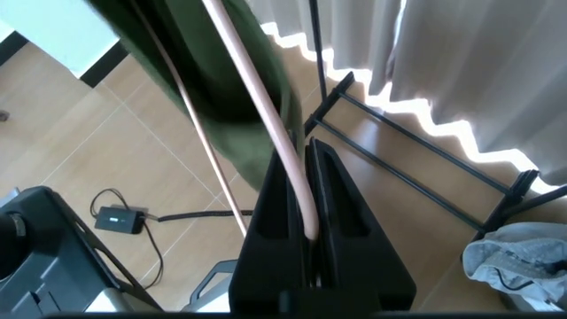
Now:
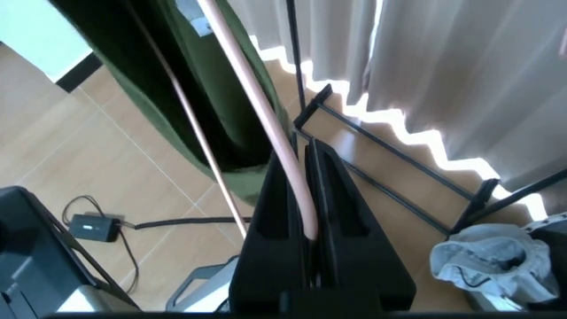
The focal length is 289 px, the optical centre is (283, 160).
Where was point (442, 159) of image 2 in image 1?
[473, 151]
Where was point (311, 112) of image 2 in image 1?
[333, 102]
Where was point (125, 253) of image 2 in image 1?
[149, 245]
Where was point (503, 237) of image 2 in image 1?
[550, 238]
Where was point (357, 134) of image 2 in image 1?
[381, 124]
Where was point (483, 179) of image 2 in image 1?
[520, 171]
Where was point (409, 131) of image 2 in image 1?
[436, 122]
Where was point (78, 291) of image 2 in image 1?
[103, 293]
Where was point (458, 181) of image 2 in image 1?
[492, 173]
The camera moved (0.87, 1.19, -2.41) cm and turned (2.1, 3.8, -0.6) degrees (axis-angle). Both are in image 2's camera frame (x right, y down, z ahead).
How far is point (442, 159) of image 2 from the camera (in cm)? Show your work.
In image 1: (473, 151)
Lens distortion: small
Corrected for the turn = (473, 151) rotated by (-2.1, -3.8, 0.6) degrees = (447, 164)
Shift in x = 447 − 442 = 5 px, too small to triangulate
Estimated depth ≈ 112.8 cm
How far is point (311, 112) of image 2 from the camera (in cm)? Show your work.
In image 1: (333, 102)
Lens distortion: small
Corrected for the turn = (333, 102) rotated by (-2.1, -3.8, 0.6) degrees = (314, 114)
Shift in x = 314 − 311 = 3 px, too small to triangulate
Estimated depth ≈ 132.2 cm
